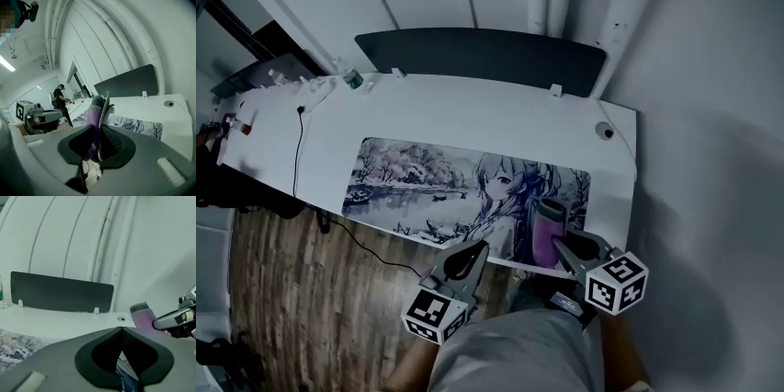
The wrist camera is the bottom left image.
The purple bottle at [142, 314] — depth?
18.7 centimeters.
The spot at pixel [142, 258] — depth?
60.5 centimeters.
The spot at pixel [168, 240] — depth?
37.2 centimeters.
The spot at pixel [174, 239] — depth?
32.8 centimeters.
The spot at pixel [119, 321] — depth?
58.2 centimeters.
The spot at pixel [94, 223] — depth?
59.5 centimeters.
